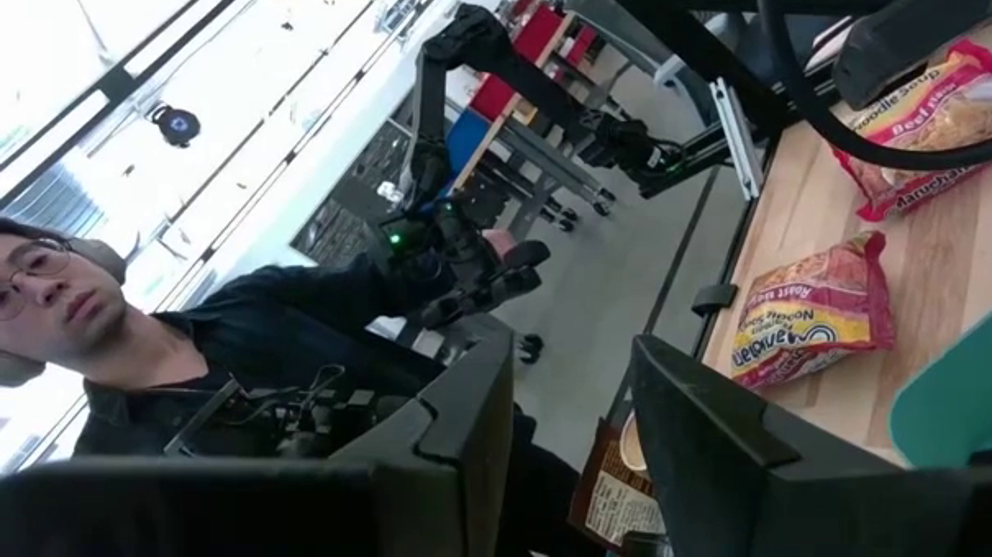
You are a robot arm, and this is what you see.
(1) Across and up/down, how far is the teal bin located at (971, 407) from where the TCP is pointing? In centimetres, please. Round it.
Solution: right 22 and down 11
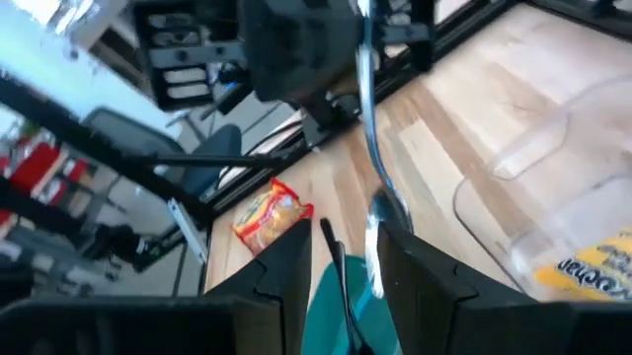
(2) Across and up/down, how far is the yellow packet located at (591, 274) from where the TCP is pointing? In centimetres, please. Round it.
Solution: right 18 and down 8
